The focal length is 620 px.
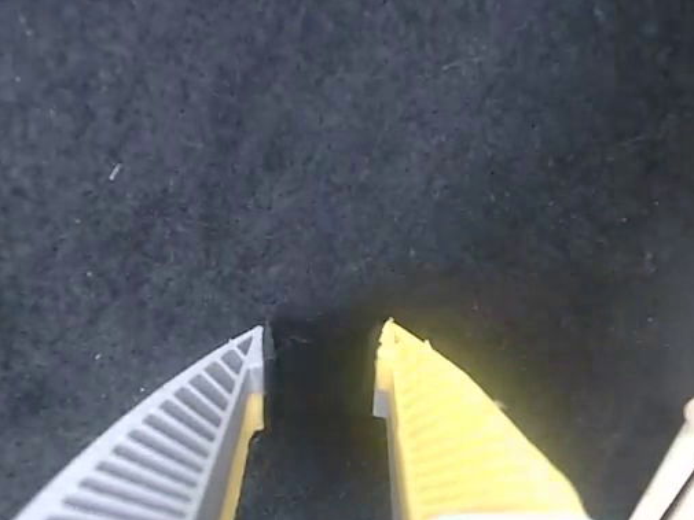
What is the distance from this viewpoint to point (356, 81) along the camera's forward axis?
109 millimetres

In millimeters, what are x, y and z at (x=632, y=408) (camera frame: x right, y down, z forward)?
(58, 30, 129)

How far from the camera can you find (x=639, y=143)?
114 mm

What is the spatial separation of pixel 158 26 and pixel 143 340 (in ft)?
0.19

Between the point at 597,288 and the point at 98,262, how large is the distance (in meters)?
0.10

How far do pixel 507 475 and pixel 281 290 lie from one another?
54mm

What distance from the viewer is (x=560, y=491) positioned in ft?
0.27

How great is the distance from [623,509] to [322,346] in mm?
75

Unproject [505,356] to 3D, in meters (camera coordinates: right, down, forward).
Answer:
(0.031, 0.019, 0.125)

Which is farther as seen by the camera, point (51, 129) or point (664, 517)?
point (664, 517)

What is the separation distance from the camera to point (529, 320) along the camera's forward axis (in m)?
0.12

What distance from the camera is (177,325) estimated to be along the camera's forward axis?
0.12m

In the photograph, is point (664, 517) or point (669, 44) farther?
point (664, 517)

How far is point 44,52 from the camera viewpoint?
10.6 centimetres

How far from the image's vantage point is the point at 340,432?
5.04 inches

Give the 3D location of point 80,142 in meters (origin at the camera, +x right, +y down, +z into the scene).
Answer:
(-0.047, -0.021, 0.110)

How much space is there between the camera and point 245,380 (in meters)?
0.10

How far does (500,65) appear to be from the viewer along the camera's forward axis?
0.11m

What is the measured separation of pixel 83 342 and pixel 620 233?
0.10m

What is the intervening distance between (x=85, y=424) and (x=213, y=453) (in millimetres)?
49
